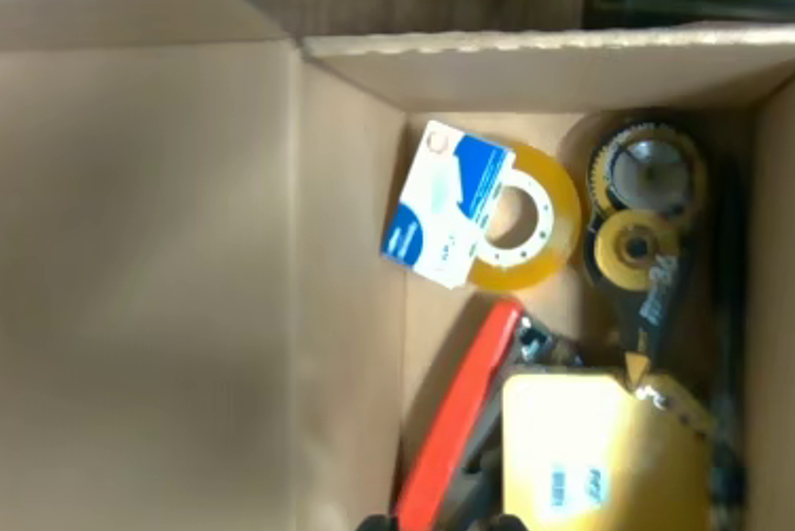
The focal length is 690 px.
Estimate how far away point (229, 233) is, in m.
0.194
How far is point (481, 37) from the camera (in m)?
0.171
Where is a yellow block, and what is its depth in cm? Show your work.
Pixel: (607, 462)
Opposite edges: (504, 473), (707, 473)
Apparent span = 707 - 504 = 203 px
True span ≈ 7.2 cm
Depth = focal length × true span / apparent span = 690 × 7.2 / 203 = 24.5 cm
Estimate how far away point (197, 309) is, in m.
0.199
